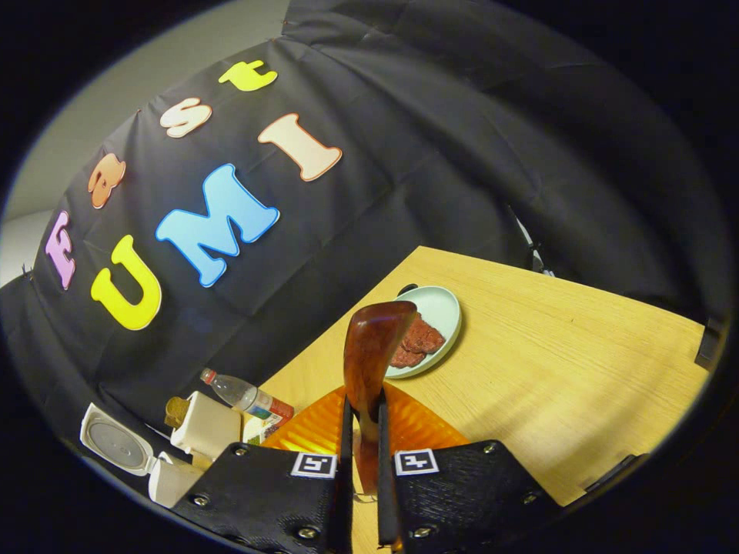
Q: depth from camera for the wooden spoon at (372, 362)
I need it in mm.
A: 98
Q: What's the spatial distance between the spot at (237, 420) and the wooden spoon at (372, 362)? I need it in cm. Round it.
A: 68
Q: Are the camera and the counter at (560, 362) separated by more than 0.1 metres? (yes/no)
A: yes
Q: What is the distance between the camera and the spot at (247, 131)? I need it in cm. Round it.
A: 61
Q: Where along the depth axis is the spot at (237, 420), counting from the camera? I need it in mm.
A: 502
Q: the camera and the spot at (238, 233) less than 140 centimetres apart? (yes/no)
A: yes
